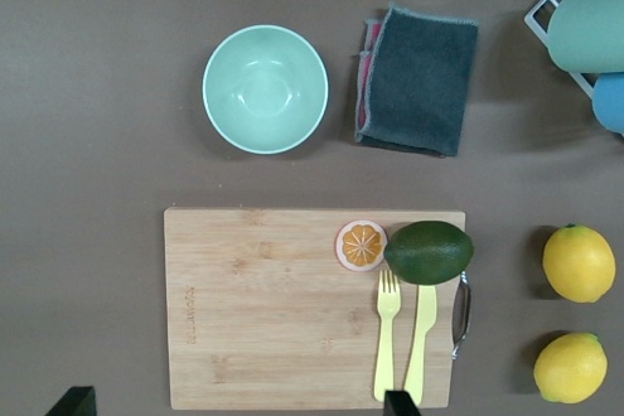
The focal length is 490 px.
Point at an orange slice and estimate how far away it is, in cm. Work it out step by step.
Pixel: (362, 240)
Endpoints: (361, 221), (361, 270)
Size in pixels = 270 − 221 = 49 px
Real size ≈ 5.5 cm
Distance from the camera = focal length × real size ÷ size in pixels = 490 × 5.5 ÷ 49 = 55.0 cm
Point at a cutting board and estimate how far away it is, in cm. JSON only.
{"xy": [275, 325], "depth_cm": 55.6}
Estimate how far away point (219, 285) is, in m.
0.545
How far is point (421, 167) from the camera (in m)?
0.540
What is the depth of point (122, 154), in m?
0.530
